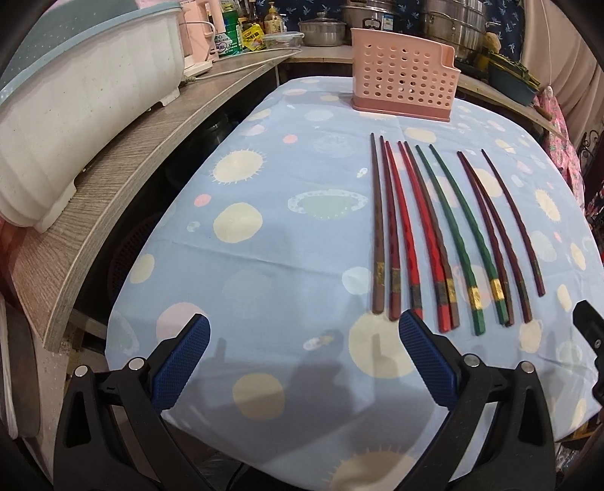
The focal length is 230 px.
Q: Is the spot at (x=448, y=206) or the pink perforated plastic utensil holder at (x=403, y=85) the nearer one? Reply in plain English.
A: From the camera's viewpoint, the closer of the spot at (x=448, y=206) and the pink perforated plastic utensil holder at (x=403, y=85) is the spot at (x=448, y=206).
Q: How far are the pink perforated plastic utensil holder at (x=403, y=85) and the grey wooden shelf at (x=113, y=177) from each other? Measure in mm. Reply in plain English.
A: Taking depth into account, the pink perforated plastic utensil holder at (x=403, y=85) and the grey wooden shelf at (x=113, y=177) are 421 mm apart.
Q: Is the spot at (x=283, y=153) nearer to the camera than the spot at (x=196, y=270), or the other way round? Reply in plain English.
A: Of the spot at (x=196, y=270) and the spot at (x=283, y=153), the one in front from the camera's view is the spot at (x=196, y=270).
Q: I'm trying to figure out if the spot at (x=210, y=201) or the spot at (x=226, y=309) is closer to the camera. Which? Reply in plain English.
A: Weighing the spot at (x=210, y=201) against the spot at (x=226, y=309) for camera distance, the nearer is the spot at (x=226, y=309).
